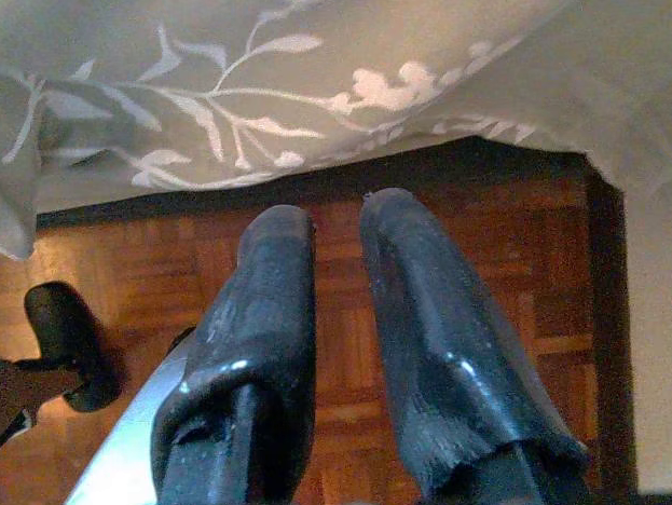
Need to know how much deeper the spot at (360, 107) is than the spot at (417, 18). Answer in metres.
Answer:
0.032
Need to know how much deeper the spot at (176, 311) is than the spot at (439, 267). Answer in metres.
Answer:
0.615
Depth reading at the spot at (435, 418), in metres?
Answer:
0.061
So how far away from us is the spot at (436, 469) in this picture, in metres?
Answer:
0.061
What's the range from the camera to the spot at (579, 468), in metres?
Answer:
0.062
